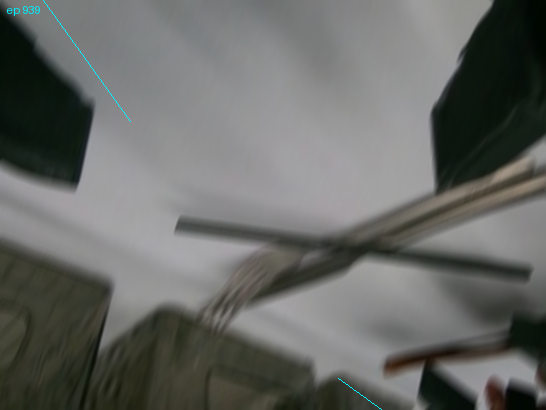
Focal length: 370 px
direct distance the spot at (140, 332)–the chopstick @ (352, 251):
13.8 cm
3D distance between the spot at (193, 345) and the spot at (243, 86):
15.8 cm
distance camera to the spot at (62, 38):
13.0 cm
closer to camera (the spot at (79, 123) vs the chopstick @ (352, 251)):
the spot at (79, 123)
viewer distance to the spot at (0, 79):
7.0 cm
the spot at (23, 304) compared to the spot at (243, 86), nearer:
the spot at (243, 86)
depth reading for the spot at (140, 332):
23.3 cm
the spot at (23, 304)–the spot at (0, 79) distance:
14.4 cm
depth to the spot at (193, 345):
22.8 cm
